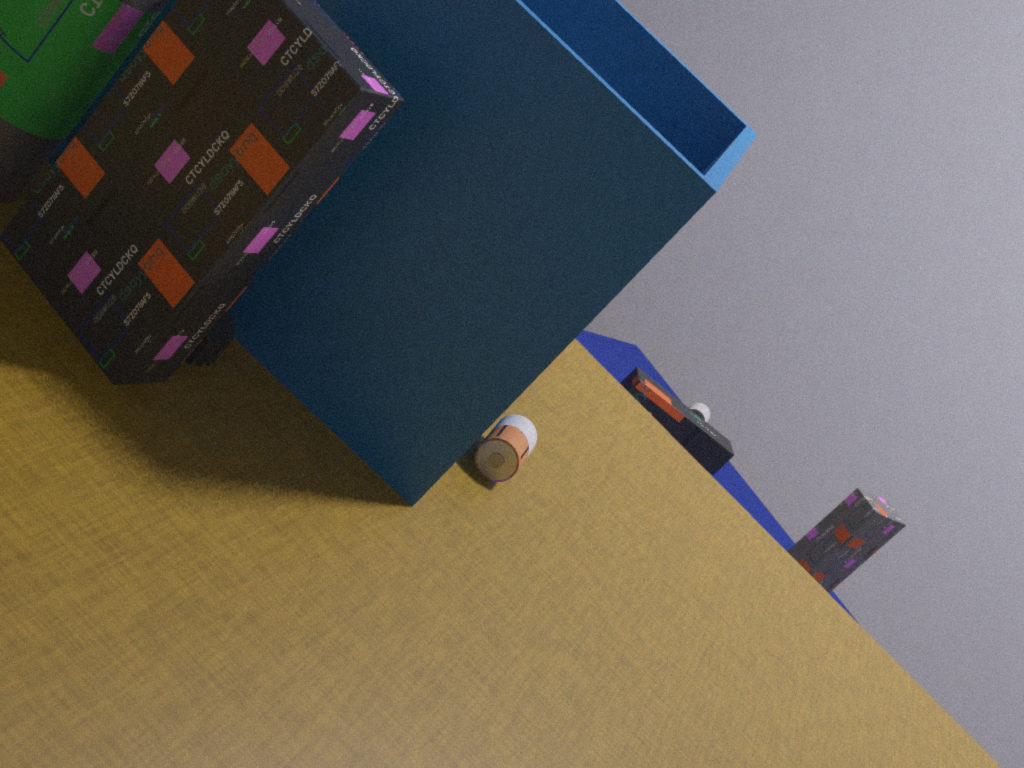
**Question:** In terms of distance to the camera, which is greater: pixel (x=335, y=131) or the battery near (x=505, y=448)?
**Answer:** battery near (x=505, y=448)

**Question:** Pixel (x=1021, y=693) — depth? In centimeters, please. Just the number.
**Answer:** 318.1

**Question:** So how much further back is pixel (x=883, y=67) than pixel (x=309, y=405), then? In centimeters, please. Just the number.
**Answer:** 276.2

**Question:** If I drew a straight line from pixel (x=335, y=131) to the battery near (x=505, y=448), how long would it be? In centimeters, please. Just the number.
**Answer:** 28.2

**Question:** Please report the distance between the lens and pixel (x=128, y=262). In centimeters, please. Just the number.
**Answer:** 63.2

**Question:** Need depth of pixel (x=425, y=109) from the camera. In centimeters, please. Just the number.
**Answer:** 70.0

